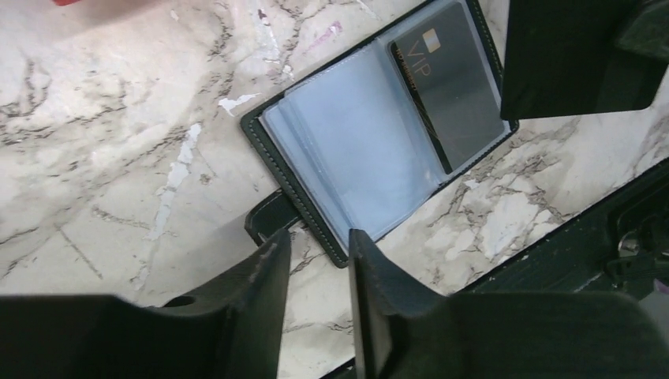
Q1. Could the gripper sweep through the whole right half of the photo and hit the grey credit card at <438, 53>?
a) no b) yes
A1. b

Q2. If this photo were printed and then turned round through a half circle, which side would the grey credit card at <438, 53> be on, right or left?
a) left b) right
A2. a

